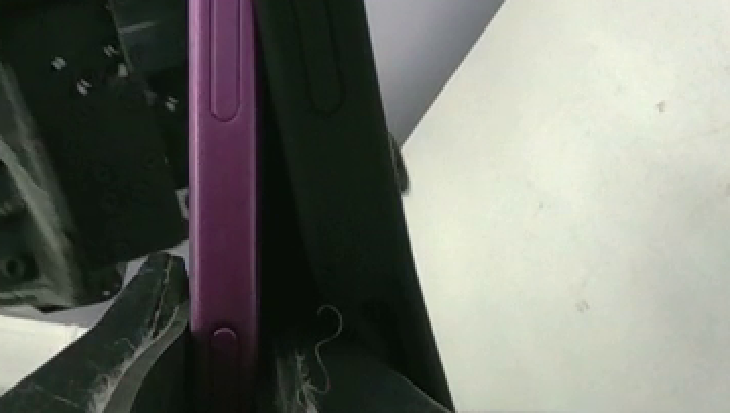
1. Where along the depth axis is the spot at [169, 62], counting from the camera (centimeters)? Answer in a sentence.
The camera is 24.9 centimetres from the spot at [169, 62].
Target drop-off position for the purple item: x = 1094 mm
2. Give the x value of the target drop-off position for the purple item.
1094 mm
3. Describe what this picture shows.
A close-up of a purple slab-like object, which looks like a phone or its case seen edge-on, beside a similar black one between dark gripper fingers, with a pale surface on the right.
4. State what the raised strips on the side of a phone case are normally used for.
Pressing the phone's buttons
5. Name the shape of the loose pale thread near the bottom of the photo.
Curved, with a hooked top
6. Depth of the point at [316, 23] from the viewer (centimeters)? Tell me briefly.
Looks like 9.7 centimetres.
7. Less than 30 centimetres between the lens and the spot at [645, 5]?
No.
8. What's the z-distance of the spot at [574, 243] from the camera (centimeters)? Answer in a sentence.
Its depth is about 54.5 centimetres.
